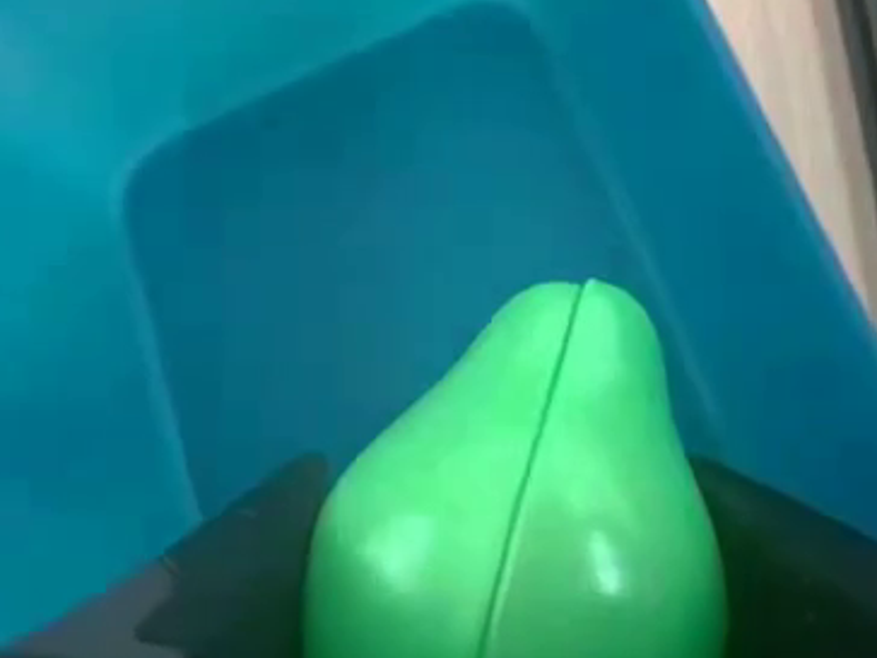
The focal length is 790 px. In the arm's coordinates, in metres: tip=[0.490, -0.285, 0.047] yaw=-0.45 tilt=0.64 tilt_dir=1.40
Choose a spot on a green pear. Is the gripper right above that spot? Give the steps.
Green pear: at (516, 538)
Going straight down, the gripper lands at: (488, 501)
Offset right in the image ≈ 0.006 m
Offset up in the image ≈ -0.006 m
Image right, in the arm's axes = (cos(yaw), sin(yaw)) = (cos(-0.45), sin(-0.45)) = (0.900, -0.435)
Image up, in the arm's axes = (-sin(yaw), cos(yaw)) = (0.435, 0.900)
Move = offset right × image right + offset up × image up = 0.006 × (0.900, -0.435) + (-0.006) × (0.435, 0.900) = (0.003, -0.008) m
Goal = tip + move = (0.490, -0.285) + (0.003, -0.008) = (0.493, -0.293) m
Length of the move = √(0.003² + (-0.008)²) = 0.009 m
Lined up (within 0.02 m)? 0.009 < 0.02, so yes
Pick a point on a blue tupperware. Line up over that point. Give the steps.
Blue tupperware: at (56, 372)
Going straight down, the gripper lands at: (488, 501)
Offset right in the image ≈ -0.081 m
Offset up in the image ≈ 0.026 m
Image right, in the arm's axes = (cos(yaw), sin(yaw)) = (cos(-0.45), sin(-0.45)) = (0.900, -0.435)
Image up, in the arm's axes = (-sin(yaw), cos(yaw)) = (0.435, 0.900)
Move = offset right × image right + offset up × image up = -0.081 × (0.900, -0.435) + 0.026 × (0.435, 0.900) = (-0.062, 0.059) m
Goal = tip + move = (0.490, -0.285) + (-0.062, 0.059) = (0.428, -0.226) m
Length of the move = √((-0.062)² + 0.059²) = 0.086 m
Lined up to begin with (within 0.02 m)? 0.086 ≥ 0.02, so no
